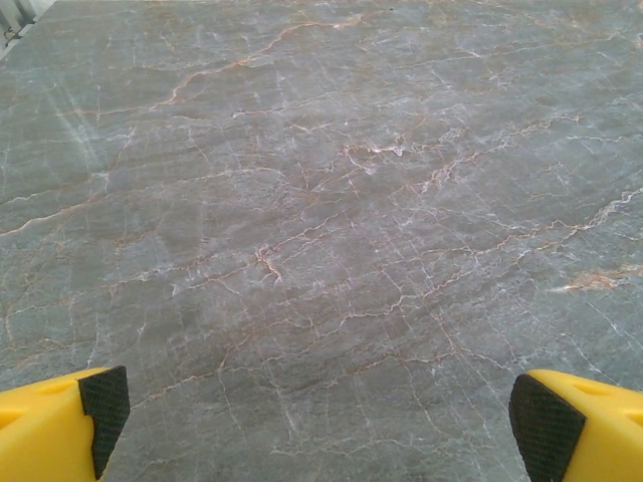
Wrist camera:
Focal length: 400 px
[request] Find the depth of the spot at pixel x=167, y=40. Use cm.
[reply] 32.7
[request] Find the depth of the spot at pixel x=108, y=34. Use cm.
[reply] 33.5
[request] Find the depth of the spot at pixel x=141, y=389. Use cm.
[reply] 15.7
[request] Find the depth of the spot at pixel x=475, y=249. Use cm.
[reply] 19.7
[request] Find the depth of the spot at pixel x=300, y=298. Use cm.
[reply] 18.1
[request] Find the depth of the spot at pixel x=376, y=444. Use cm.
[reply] 14.4
